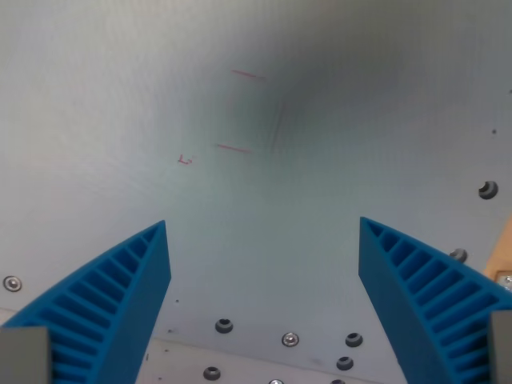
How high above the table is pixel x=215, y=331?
It's 0.0 cm up.
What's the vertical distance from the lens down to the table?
The camera is at 41.2 cm.
